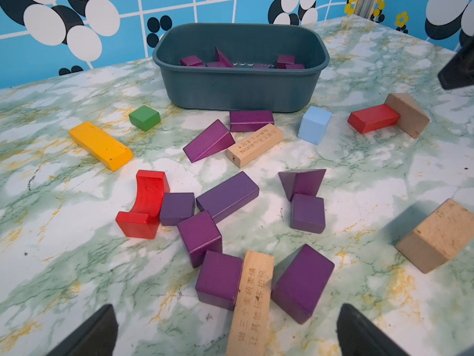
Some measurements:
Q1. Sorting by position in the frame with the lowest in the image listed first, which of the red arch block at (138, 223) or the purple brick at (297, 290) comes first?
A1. The purple brick.

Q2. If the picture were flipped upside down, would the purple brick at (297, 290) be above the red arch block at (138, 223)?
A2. Yes.

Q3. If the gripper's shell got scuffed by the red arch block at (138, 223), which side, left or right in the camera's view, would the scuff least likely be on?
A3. Right.

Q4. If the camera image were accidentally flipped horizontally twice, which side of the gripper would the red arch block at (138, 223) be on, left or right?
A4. Left.

